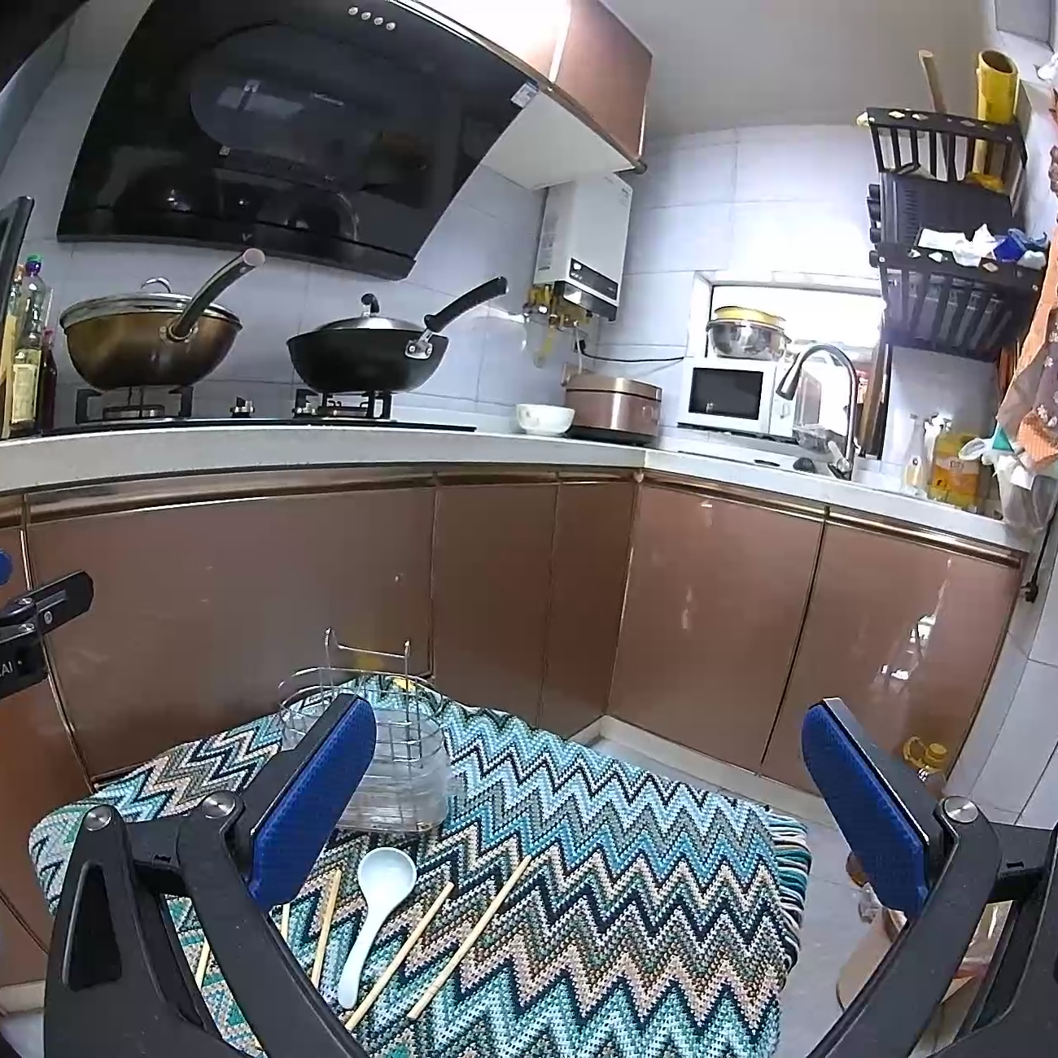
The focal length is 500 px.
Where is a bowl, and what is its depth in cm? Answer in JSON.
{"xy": [548, 420], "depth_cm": 143.9}
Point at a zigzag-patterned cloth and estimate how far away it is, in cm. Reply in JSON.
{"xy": [648, 931], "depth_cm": 31.3}
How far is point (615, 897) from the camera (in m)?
0.350
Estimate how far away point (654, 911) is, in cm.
33.6
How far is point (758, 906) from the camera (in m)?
0.334
